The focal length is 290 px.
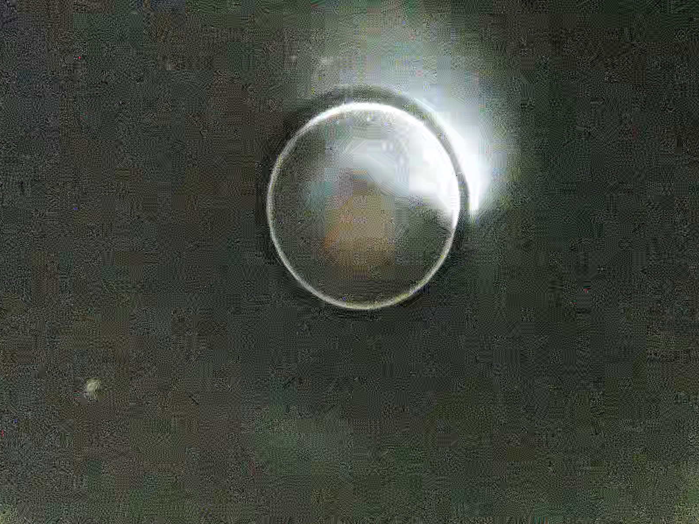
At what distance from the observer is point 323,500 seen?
61mm

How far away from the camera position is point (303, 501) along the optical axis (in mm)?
78

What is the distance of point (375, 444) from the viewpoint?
0.269 feet

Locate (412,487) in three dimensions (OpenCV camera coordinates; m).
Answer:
(0.014, 0.045, 0.063)

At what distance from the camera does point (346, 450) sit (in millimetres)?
80

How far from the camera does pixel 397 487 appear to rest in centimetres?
6.3

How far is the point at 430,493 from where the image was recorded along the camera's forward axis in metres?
0.074

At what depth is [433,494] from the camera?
74 millimetres

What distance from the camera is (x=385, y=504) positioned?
0.107 metres

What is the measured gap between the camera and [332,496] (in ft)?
0.204
